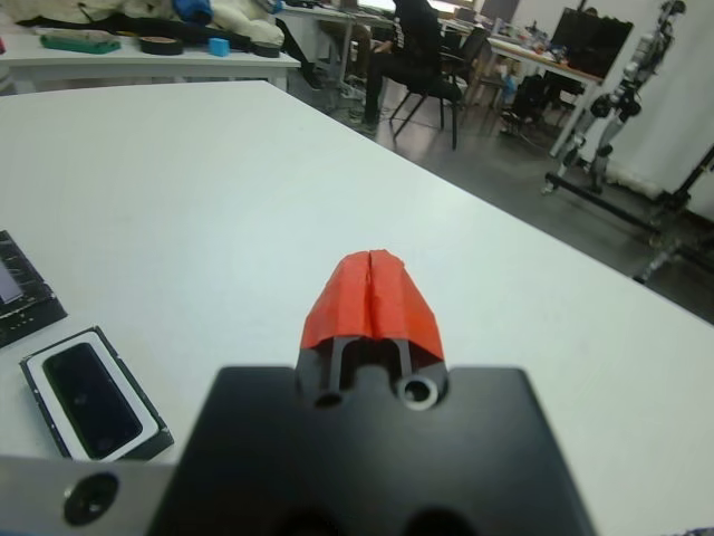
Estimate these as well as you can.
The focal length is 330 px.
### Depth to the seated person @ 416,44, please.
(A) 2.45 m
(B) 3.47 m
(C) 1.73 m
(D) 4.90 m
A

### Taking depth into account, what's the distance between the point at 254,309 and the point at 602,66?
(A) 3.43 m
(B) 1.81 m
A

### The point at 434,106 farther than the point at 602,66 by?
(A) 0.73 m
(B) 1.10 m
B

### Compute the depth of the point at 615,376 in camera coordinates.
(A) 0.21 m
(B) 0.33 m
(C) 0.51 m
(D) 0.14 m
B

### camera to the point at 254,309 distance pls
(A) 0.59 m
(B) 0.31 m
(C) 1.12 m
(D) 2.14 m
B

